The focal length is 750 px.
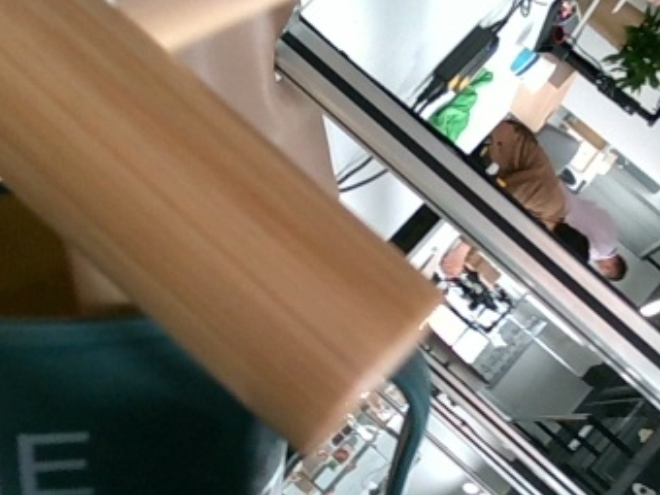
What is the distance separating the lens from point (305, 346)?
0.075m

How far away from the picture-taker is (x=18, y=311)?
160 millimetres

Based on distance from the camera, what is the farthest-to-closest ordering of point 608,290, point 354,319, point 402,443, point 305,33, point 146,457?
point 305,33, point 608,290, point 402,443, point 146,457, point 354,319

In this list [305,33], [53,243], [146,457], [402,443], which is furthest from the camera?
[305,33]

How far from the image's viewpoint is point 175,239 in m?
0.078

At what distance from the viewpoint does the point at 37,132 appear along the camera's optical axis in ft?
0.272

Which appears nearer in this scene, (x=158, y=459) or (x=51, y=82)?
(x=51, y=82)

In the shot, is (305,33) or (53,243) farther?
(305,33)

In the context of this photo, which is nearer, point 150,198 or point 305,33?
point 150,198

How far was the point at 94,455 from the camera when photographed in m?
0.106

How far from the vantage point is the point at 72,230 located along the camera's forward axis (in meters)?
0.085

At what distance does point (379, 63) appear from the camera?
959mm

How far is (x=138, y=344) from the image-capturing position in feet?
0.334

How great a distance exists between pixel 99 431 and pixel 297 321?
4.4 cm

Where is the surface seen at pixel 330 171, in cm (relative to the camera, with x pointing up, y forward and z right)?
(10.5, 107.7, 0.5)

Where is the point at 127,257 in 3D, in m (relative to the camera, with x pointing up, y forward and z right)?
(-0.001, 0.081, -0.021)

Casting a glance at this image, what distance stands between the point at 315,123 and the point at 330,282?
0.826 meters

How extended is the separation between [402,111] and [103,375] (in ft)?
1.847

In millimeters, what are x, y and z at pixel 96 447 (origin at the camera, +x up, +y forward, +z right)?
(-27, 106, -31)

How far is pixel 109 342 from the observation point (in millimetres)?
101

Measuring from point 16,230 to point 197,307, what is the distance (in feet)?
0.305

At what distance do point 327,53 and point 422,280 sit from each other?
23.77 inches
